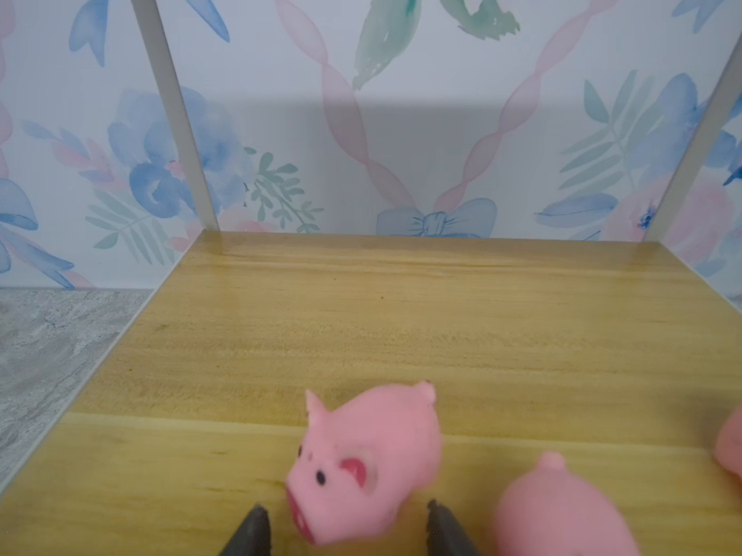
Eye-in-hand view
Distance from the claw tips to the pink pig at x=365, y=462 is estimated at 18 millimeters.
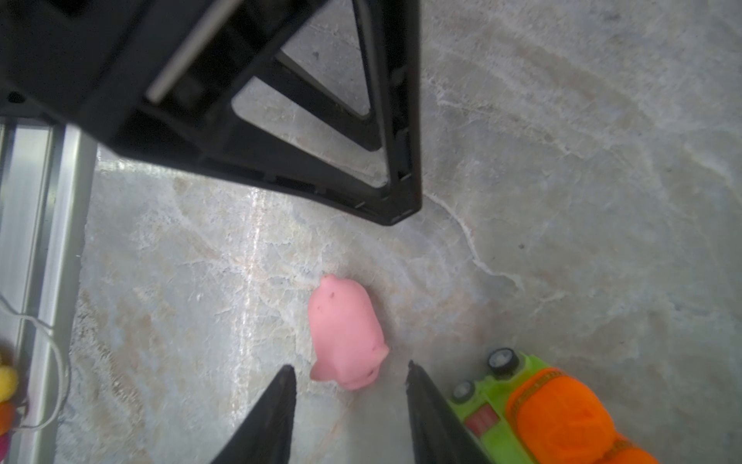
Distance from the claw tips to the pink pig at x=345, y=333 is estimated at 17 millimeters.
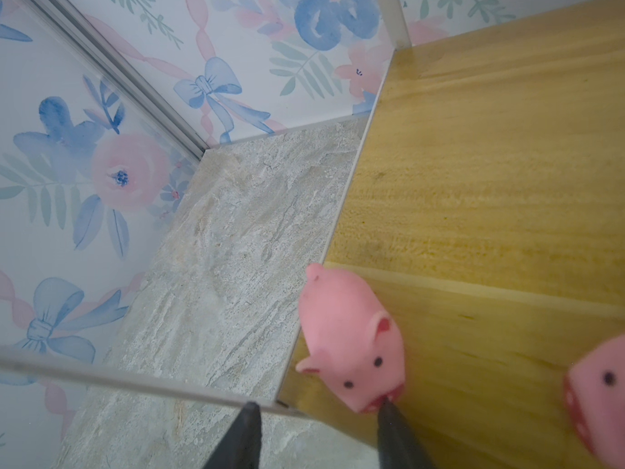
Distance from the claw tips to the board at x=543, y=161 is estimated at 120 millimeters.
